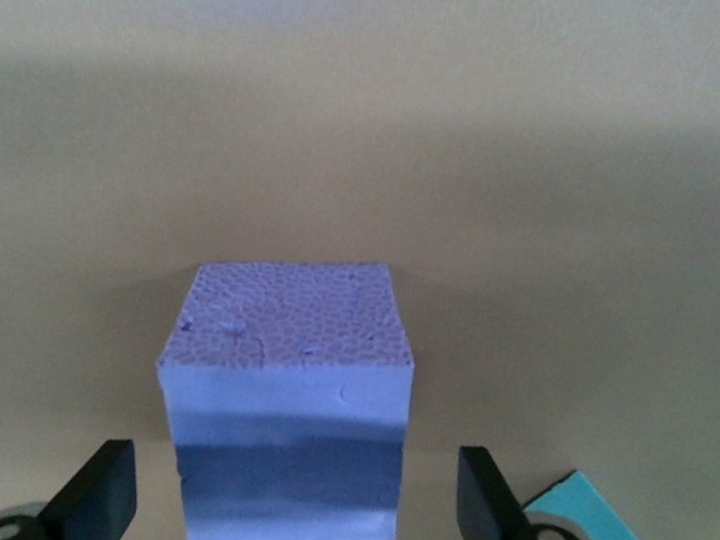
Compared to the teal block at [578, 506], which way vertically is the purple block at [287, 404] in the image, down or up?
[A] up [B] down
A
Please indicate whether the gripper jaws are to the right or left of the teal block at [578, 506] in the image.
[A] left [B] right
A
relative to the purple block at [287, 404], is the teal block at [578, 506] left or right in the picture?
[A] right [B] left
A
